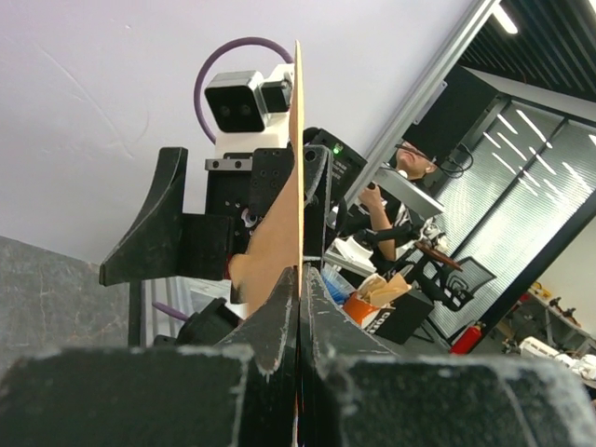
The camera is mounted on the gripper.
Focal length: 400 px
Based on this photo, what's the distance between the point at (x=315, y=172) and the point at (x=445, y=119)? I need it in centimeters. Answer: 75.4 centimeters
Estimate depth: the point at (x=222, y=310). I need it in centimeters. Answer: 50.5 centimeters
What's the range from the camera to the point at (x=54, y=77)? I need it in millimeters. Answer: 591 millimeters
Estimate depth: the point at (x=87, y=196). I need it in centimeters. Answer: 68.9 centimeters
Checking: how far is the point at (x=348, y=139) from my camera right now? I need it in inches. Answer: 31.8 inches
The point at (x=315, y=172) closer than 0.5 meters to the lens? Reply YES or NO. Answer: YES
